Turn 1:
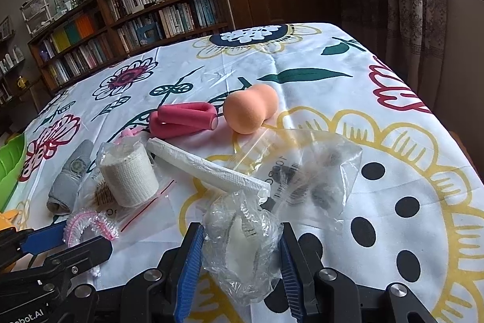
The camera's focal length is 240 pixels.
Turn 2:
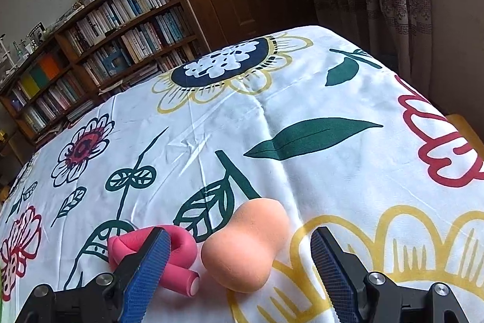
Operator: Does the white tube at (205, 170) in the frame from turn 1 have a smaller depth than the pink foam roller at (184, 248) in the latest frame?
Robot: No.
